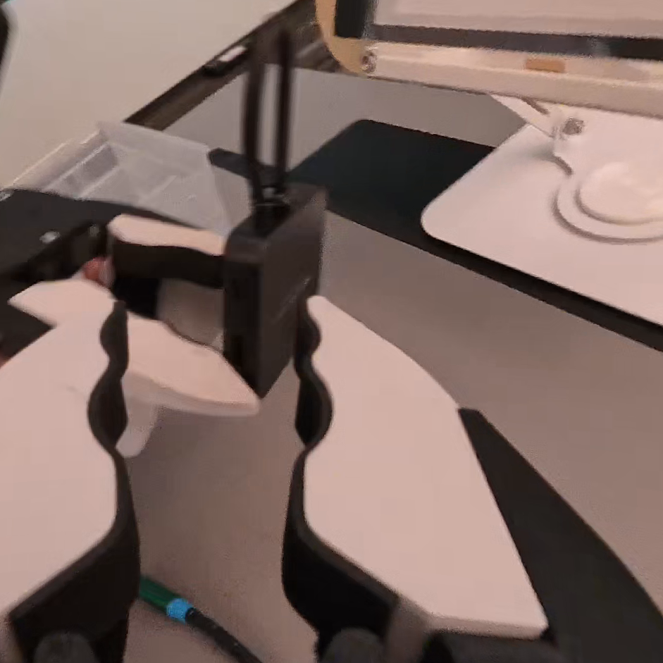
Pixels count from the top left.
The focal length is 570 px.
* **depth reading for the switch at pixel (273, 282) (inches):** 7.1
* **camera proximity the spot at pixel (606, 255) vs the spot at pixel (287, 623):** spot at pixel (287, 623)
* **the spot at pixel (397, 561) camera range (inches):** 2.8
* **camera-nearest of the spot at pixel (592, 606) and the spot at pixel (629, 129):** spot at pixel (592, 606)
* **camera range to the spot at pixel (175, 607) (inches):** 10.8
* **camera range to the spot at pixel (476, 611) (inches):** 2.7
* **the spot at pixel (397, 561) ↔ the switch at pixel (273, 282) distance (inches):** 4.7
